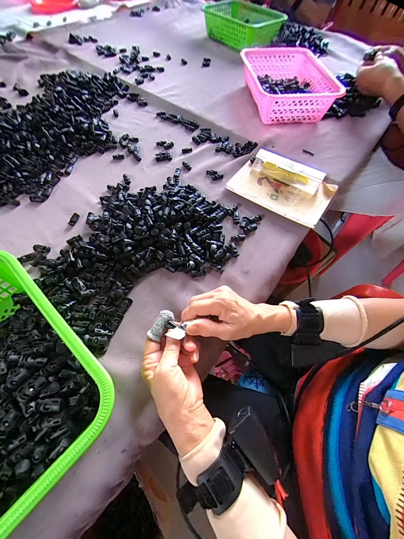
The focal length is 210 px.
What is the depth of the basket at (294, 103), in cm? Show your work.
Edge pixels: (246, 85), (343, 86)
Actual size ≈ 29.2 cm
Size in pixels = √((343 - 246)² + (86 - 85)²) = 97 px
Distance = focal length · actual size / size in pixels = 210 · 29.2 / 97 = 63.2 cm
